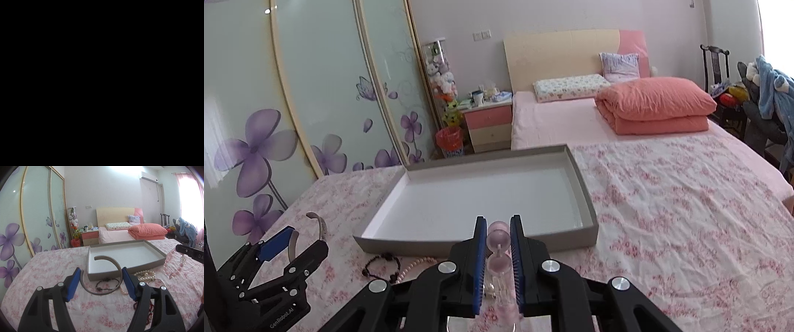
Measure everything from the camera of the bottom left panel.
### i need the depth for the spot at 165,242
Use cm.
43.0 cm

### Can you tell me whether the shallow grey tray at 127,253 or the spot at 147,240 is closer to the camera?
the shallow grey tray at 127,253

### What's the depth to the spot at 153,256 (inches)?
12.1 in

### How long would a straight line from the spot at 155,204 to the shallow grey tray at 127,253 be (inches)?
119.3 in

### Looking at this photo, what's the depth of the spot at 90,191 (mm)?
1782 mm

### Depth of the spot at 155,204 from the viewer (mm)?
2029 mm

